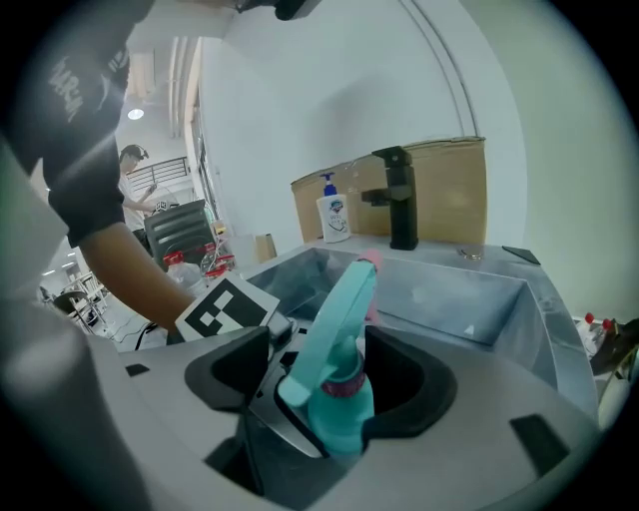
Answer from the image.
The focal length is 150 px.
The spot at pixel (319, 264) lies at roughly 0.400 m from the camera.
From the viewpoint of this photo, the spot at pixel (405, 179) is 0.210 m away.
The distance from the camera to the spot at pixel (370, 172) is 0.341 m.
